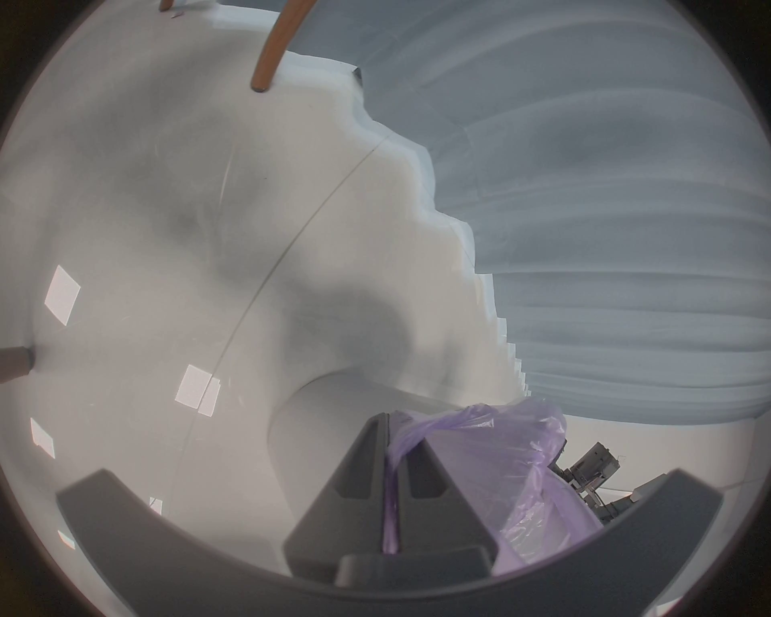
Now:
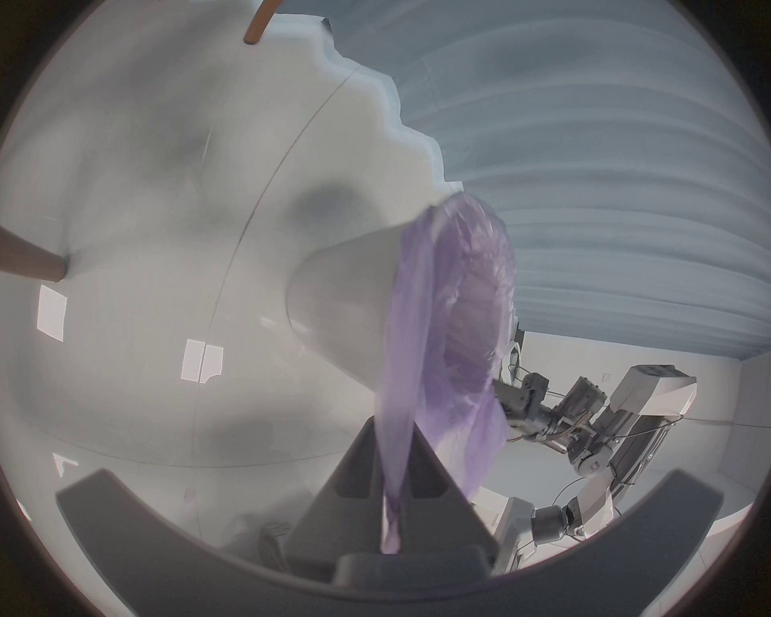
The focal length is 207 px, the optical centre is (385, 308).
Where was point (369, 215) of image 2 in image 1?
[385, 328]
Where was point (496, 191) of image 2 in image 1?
[529, 287]
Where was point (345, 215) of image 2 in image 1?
[354, 332]
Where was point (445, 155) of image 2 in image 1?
[479, 246]
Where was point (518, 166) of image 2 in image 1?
[562, 268]
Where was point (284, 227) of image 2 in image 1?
[271, 356]
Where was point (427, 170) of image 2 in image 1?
[457, 261]
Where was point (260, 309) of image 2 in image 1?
[238, 449]
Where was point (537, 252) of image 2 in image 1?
[564, 347]
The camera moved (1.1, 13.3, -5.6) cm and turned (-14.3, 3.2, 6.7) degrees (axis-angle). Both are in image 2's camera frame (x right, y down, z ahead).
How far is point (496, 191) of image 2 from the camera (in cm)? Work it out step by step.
In image 1: (529, 287)
Lens distortion: too large to triangulate
Estimated depth ≈ 53.8 cm
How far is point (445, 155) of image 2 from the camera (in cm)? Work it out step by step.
In image 1: (479, 246)
Lens distortion: too large to triangulate
Estimated depth ≈ 46.9 cm
